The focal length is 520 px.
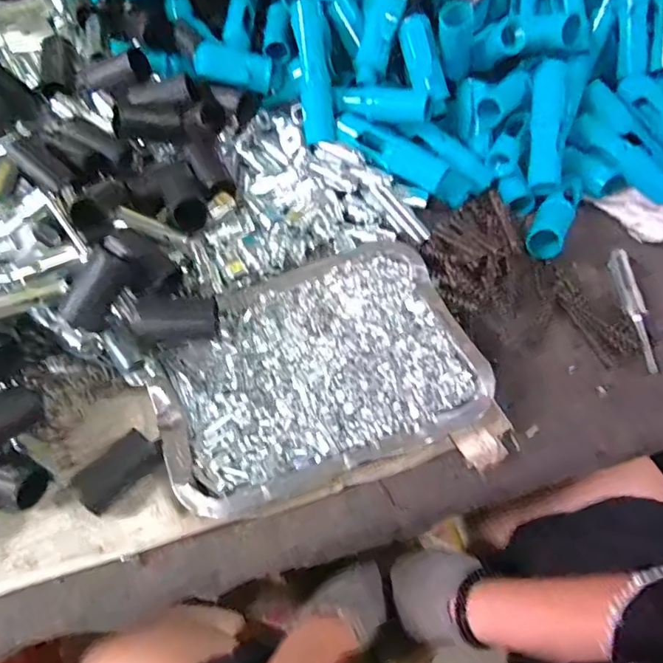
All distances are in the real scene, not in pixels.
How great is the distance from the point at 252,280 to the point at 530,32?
0.358 metres

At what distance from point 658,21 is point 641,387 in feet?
1.245

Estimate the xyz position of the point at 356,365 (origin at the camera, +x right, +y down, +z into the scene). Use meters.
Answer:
(0.019, 0.029, 0.405)

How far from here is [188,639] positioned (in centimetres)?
46.7

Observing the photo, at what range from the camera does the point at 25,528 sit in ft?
1.198

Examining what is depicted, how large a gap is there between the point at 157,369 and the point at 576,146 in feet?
1.544

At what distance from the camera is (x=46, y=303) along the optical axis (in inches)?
16.78

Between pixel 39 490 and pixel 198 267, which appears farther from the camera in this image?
pixel 198 267

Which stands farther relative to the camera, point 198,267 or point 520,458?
point 198,267

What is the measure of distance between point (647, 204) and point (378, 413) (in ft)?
1.237

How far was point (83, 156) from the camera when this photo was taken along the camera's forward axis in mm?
500

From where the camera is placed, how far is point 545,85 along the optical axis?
0.540 meters

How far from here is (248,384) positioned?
1.348 ft

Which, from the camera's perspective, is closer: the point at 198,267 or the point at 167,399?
the point at 167,399

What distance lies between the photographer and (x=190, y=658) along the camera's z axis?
457mm

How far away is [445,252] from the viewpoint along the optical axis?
479mm

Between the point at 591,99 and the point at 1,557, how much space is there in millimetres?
673

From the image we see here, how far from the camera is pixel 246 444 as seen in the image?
0.386m

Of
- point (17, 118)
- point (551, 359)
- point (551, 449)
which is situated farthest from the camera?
point (17, 118)

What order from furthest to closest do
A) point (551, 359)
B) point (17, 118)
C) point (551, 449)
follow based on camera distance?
point (17, 118)
point (551, 359)
point (551, 449)

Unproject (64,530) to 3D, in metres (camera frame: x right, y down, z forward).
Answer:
(-0.197, 0.147, 0.363)

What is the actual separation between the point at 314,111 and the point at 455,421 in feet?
1.136

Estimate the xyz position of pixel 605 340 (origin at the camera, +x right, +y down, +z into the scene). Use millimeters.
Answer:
(235, 10, 456)
